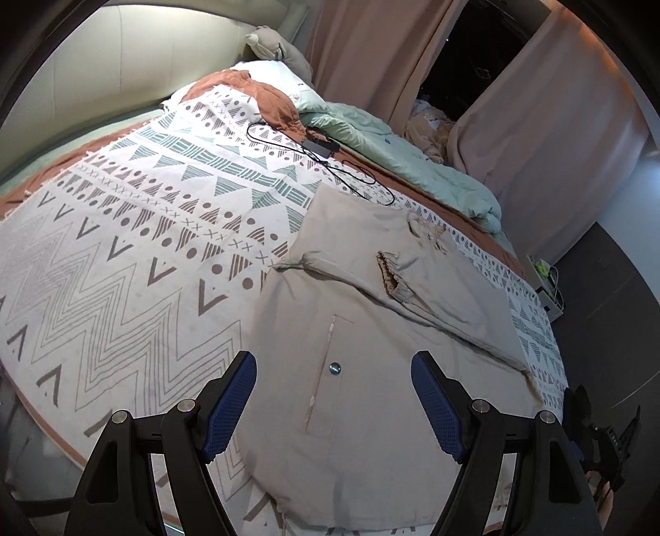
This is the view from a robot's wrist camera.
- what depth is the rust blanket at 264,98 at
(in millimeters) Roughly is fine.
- about 654 millimetres
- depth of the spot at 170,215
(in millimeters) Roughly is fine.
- about 314 millimetres
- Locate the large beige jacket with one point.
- 371,346
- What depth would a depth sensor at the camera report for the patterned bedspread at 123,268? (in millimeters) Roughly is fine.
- about 233 millimetres
